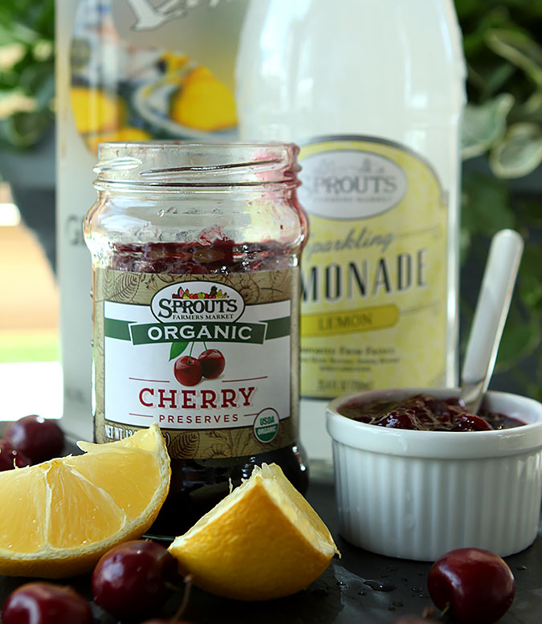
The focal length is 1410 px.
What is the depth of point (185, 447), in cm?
44.1
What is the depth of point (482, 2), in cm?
68.2
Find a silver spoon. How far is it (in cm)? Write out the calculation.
Pixel: (490, 316)
Edges: (469, 411), (511, 230)
Size in the image = sqrt((511 - 469)**2 + (411 - 230)**2) = 186 px
Actual size ~ 6.5 cm
Depth = focal length * actual size / size in the image = 1410 * 6.5 / 186 = 49.3 cm
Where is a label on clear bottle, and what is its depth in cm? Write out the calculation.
Pixel: (371, 269)
Edges: (366, 136), (373, 387)
Size in the image = sqrt((373 - 366)**2 + (387 - 136)**2) = 251 px
Actual size ~ 9.4 cm
Depth = focal length * actual size / size in the image = 1410 * 9.4 / 251 = 52.8 cm
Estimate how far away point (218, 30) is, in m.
0.550
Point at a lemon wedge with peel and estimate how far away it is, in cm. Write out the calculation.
Pixel: (257, 540)
Edges: (178, 563), (323, 523)
Size in the image = sqrt((323 - 178)**2 + (563 - 523)**2) = 150 px
Actual size ~ 4.2 cm
Depth = focal length * actual size / size in the image = 1410 * 4.2 / 150 = 39.5 cm
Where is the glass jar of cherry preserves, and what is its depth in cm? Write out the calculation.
Pixel: (200, 309)
Edges: (187, 145), (209, 505)
Size in the image = sqrt((209 - 187)**2 + (505 - 145)**2) = 361 px
Actual size ~ 11.4 cm
Depth = focal length * actual size / size in the image = 1410 * 11.4 / 361 = 44.5 cm
